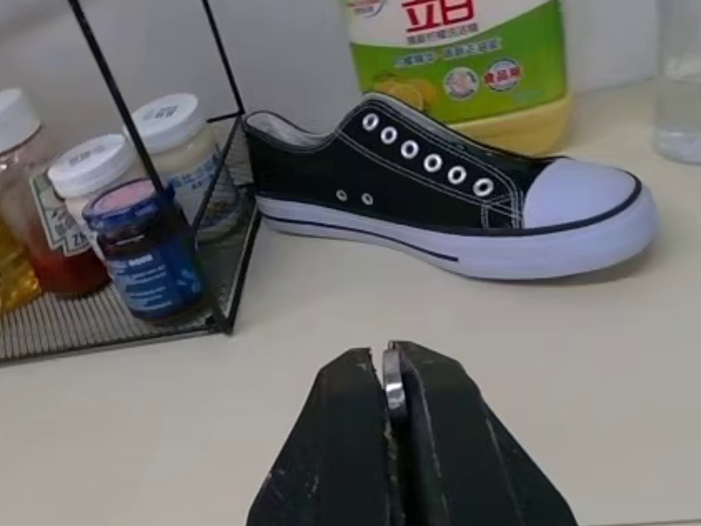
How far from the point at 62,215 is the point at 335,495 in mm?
426

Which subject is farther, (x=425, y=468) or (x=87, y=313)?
(x=87, y=313)

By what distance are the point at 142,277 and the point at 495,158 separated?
21.6cm

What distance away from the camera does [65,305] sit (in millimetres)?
465

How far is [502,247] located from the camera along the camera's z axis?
1.176ft

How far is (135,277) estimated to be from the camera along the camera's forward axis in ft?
1.274

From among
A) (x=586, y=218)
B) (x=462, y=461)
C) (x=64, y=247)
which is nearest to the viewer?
(x=462, y=461)

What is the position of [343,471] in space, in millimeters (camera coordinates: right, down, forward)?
(-1, 22, 67)

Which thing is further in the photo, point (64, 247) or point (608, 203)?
point (64, 247)

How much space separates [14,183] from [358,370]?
401mm

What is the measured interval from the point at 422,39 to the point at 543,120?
0.325ft

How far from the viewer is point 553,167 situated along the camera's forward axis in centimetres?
37.0

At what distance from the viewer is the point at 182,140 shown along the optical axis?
43.3cm

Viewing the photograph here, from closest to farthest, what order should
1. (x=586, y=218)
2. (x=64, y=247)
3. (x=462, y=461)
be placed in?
(x=462, y=461)
(x=586, y=218)
(x=64, y=247)

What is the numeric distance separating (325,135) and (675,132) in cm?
22.0

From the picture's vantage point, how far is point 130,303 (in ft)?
1.322

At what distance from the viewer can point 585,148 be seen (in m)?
0.468

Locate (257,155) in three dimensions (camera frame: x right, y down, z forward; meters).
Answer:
(-0.065, -0.074, 0.457)

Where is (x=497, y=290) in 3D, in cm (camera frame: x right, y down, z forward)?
(8.1, 1.6, 37.4)

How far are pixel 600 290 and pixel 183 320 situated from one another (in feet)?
0.805

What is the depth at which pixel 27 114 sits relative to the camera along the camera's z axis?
41.5 cm

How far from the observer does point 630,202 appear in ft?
1.140
